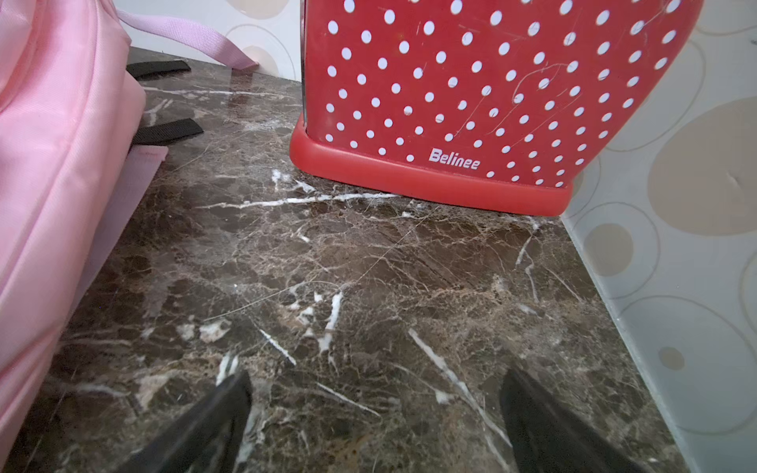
To center the pink backpack at <72, 101> on the tool axis, the gripper moves 16.7 centimetres left and 8.5 centimetres up.
From the lens, the pink backpack at <72, 101> is about 14.4 centimetres away.
